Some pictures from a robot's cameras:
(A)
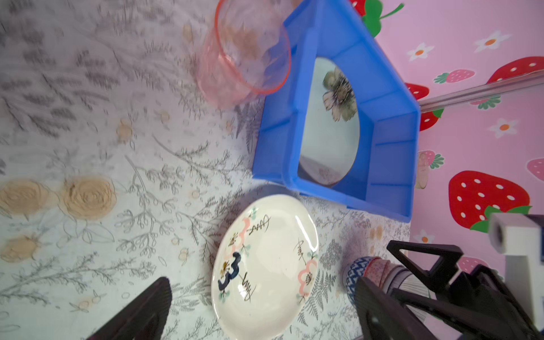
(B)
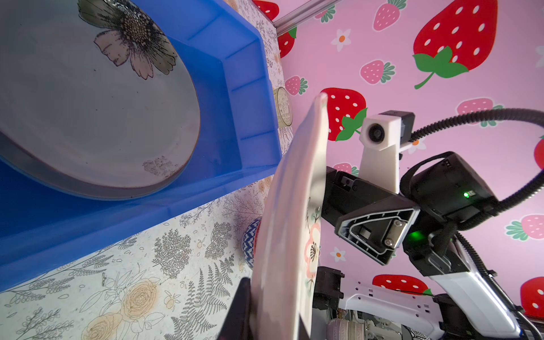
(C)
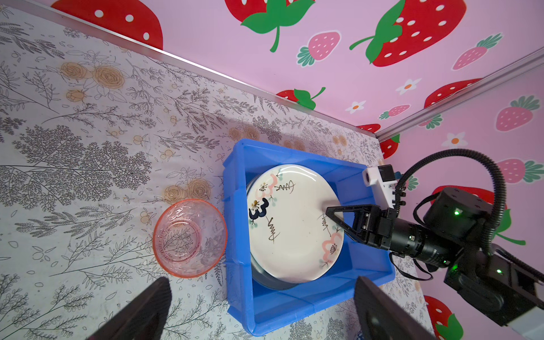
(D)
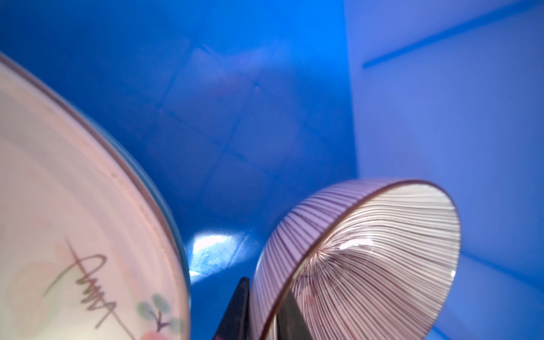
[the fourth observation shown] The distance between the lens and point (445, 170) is 9.0 cm.
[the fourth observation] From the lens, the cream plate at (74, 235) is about 6.6 cm away.
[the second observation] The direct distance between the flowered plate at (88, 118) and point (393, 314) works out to 61.4 cm.
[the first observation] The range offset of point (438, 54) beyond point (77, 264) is 38.4 cm.
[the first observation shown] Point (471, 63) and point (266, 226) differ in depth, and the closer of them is point (266, 226).
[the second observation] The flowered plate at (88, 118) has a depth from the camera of 18.1 cm.
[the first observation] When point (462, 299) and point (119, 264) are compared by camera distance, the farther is point (462, 299).
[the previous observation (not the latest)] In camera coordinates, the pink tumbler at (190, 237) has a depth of 30.6 cm.
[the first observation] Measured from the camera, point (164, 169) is 21.4 cm away.
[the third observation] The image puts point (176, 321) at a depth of 26.7 cm.
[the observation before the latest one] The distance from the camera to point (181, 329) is 26.7 cm.
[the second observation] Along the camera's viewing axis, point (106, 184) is 18.0 cm out.
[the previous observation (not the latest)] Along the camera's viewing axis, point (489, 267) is 26.5 cm out.
